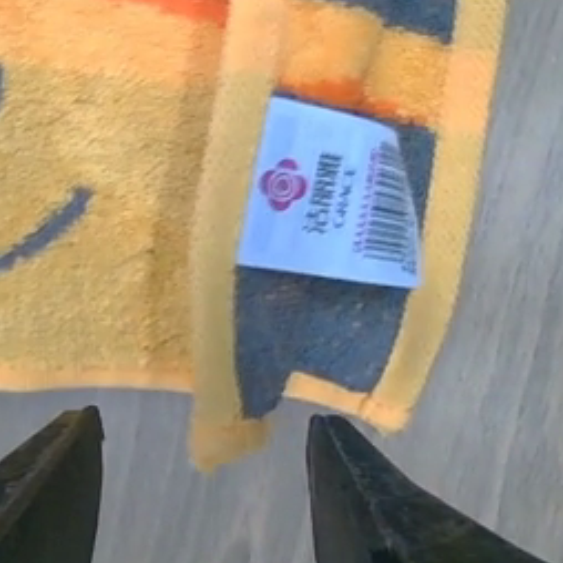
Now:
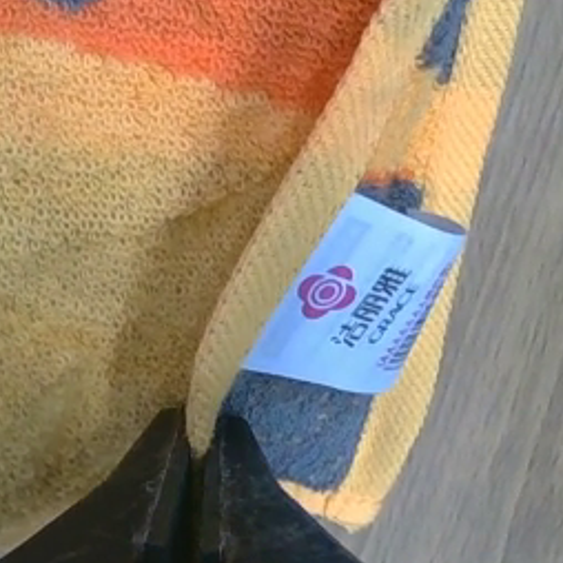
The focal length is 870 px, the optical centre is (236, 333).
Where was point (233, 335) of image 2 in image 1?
[227, 228]
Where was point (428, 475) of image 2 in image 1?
[421, 405]
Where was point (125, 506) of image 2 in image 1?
on the gripper
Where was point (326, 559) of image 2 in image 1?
on the gripper
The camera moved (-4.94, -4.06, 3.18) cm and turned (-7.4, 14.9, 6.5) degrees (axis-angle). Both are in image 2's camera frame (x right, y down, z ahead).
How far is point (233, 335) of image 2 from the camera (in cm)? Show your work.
Match in image 1: (227, 228)
Lens distortion: small
With the camera's turn undone = (227, 228) rotated by (7.4, -14.9, -6.5) degrees = (-28, 120)
Disparity in x = -28 - 233 = -261 px
Pixels from centre = -28 - 236 = -264 px
Depth = (focal length * move right - pixels from centre * move ahead) / disparity = (870 * (-4.94) - (-264) * 3.18) / (-261) = (-4297.8 - (-839.52)) / (-261) = -3458.28 / (-261) = 13.3 cm
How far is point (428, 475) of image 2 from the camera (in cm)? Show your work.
Match in image 1: (421, 405)
Lens distortion: small
With the camera's turn undone = (421, 405) rotated by (7.4, -14.9, -6.5) degrees = (193, 284)
Disparity in x = 193 - 428 = -235 px
Pixels from centre = 193 - 236 = -43 px
Depth = (focal length * move right - pixels from centre * move ahead) / disparity = (870 * (-4.94) - (-43) * 3.18) / (-235) = (-4297.8 - (-136.74)) / (-235) = -4161.06 / (-235) = 17.7 cm
